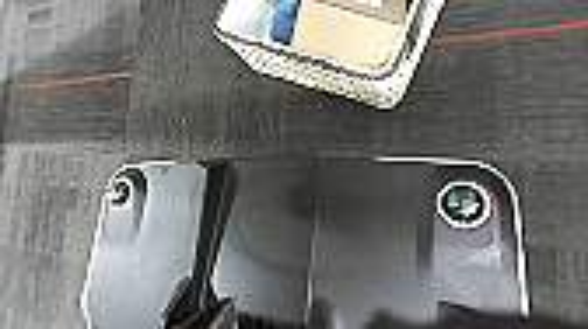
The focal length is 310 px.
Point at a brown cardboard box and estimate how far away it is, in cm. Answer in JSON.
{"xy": [341, 33], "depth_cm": 49.8}
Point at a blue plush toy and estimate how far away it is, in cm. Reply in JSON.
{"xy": [278, 22], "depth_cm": 62.2}
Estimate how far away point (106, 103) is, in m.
0.988
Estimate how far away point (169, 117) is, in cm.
88.3
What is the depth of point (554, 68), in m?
0.549
